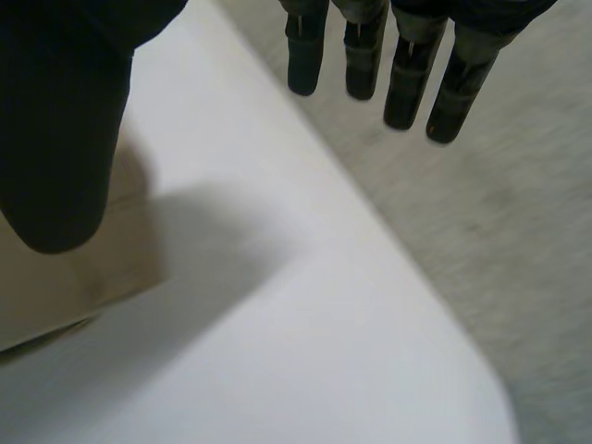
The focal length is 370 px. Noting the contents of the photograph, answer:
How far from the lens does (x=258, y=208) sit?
32.0 cm

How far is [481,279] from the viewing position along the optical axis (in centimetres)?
55.0

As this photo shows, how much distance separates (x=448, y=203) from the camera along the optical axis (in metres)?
0.545

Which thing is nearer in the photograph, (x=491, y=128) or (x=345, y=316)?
(x=345, y=316)

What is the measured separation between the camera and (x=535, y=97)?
0.473 metres

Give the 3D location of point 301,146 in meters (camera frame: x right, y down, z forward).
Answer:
(0.012, -0.100, 0.503)

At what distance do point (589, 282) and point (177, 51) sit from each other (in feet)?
1.990

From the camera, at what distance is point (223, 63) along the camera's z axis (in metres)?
0.472

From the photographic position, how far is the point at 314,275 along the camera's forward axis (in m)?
0.321

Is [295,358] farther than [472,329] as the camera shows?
No

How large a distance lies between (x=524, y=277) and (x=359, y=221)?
260mm

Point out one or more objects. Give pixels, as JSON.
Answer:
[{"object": "shorts", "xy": [83, 277]}]

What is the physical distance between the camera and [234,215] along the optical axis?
28.8 centimetres

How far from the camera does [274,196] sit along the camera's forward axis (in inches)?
13.95

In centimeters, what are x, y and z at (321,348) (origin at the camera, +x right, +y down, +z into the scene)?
(2.1, 9.4, 26.6)

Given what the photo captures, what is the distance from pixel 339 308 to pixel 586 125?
16.18 inches

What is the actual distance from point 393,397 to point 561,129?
0.411 m

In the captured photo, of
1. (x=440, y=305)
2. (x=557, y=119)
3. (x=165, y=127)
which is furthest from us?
(x=440, y=305)
